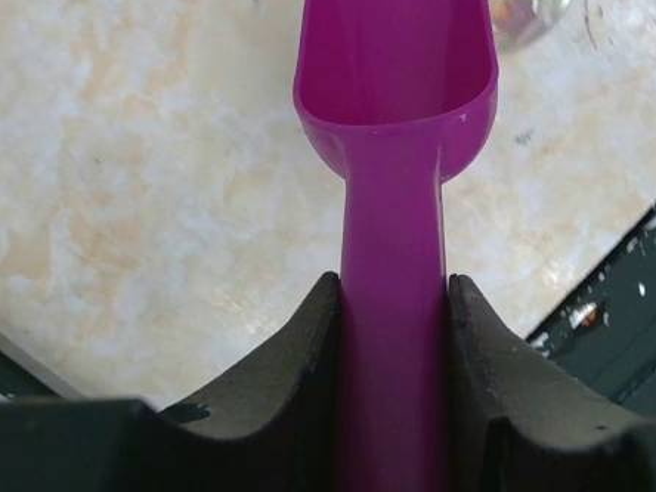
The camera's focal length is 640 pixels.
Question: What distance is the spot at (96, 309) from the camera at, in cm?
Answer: Somewhere near 38.1 centimeters.

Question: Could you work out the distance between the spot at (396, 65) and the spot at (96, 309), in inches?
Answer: My estimate is 9.8 inches.

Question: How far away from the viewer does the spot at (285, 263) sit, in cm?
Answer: It's roughly 36.2 centimeters from the lens.

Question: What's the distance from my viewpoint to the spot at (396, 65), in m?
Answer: Around 0.208 meters.

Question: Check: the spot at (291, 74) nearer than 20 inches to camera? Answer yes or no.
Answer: yes

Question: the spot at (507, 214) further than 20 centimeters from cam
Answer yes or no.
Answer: yes

